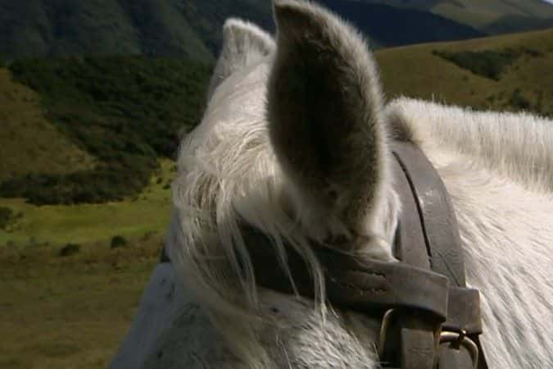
Query: Give an estimate of the distance between the metal buckle at (383, 331) and the leather strap at (350, 279). No need to be exact.
Result: 4 cm
Query: camera-to-point (506, 132) minus camera-to-leather strap at (350, 279)? No need to be exact.
Result: 22 cm
Query: What's the camera depth reading for the metal buckle at (383, 331)? No need to be exact.
Result: 78 cm
Query: What's the camera's distance to point (320, 278)? No need to be exact.
Result: 78 cm
Query: Guess how far point (514, 267) is from the lens. No need to be exact.
Result: 86 cm
Query: Could you estimate how far point (201, 167) is from the camera? No need to be exact.
Result: 82 cm
